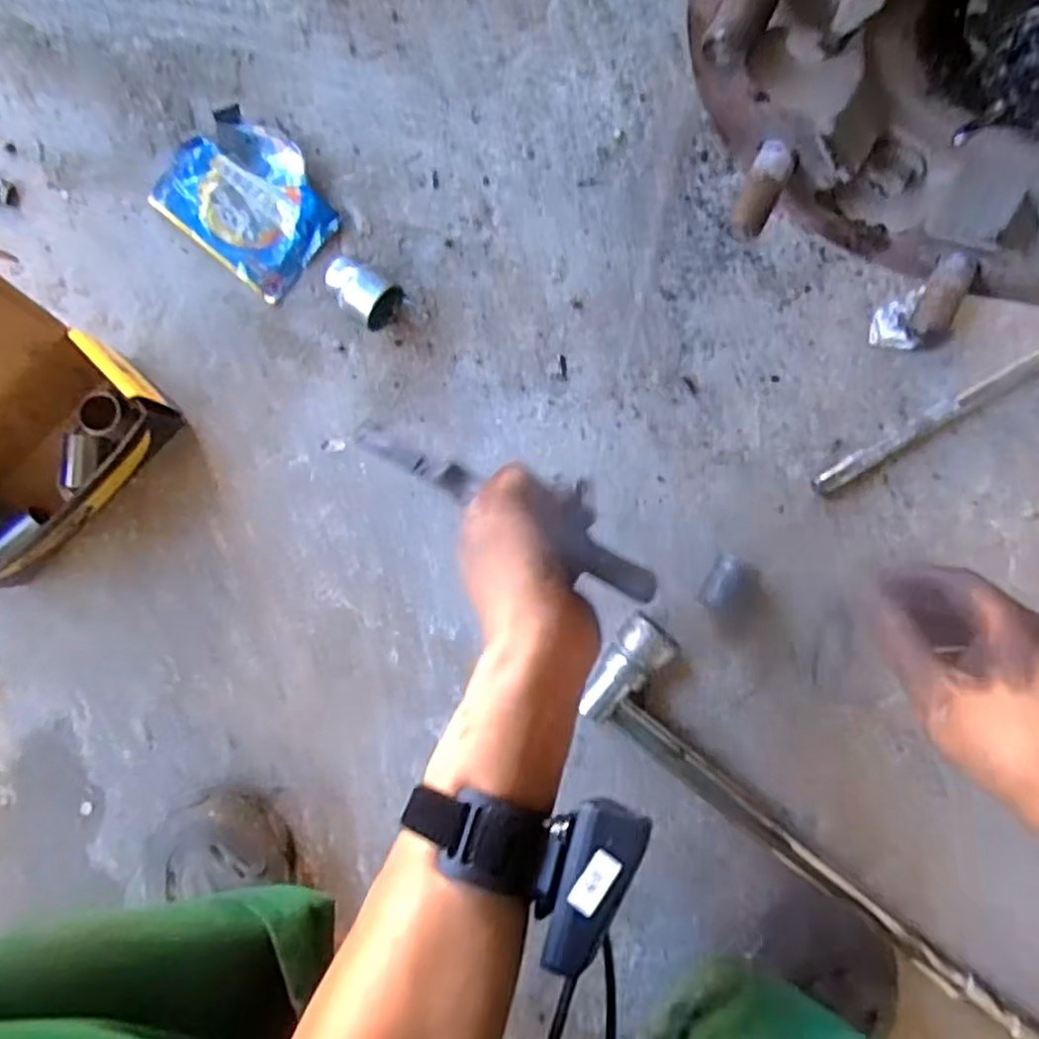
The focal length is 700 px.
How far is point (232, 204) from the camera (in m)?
0.516
